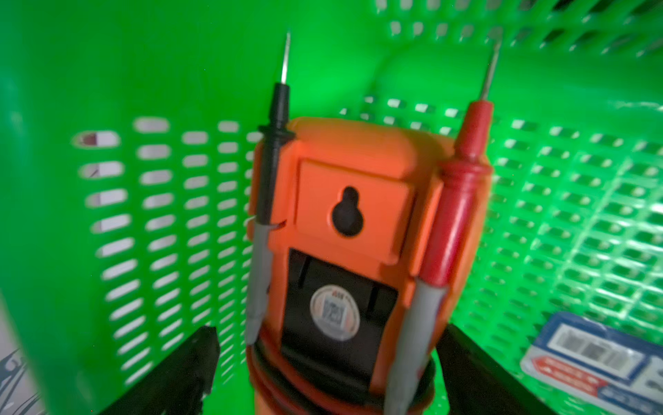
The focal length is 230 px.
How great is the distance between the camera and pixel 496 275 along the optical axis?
10.2cm

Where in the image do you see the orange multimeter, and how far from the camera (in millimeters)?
(352, 172), 78 millimeters

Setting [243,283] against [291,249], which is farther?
[243,283]

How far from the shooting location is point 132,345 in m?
0.085

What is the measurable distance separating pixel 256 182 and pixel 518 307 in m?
0.122

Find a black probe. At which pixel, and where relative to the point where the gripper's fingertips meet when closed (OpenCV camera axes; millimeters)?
(272,161), offset (-19, -64, -14)

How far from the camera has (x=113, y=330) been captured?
78 millimetres

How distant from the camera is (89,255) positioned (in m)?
0.065

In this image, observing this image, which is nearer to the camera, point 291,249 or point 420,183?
point 420,183

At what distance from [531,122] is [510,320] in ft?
0.262

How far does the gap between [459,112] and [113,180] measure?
0.116m

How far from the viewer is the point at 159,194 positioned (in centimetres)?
7.3

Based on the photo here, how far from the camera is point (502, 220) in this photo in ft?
0.313

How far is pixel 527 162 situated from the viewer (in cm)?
8.7

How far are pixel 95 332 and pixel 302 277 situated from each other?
68 millimetres

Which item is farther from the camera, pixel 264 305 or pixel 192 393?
pixel 264 305

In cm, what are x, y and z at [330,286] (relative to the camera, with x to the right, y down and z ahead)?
(0.1, 3.1, 9.1)

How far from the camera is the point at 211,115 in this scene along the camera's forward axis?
7.3 cm

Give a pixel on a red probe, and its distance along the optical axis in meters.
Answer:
(463, 179), 0.062 meters

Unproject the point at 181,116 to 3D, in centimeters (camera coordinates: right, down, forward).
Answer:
(-4.2, -2.3, 6.7)
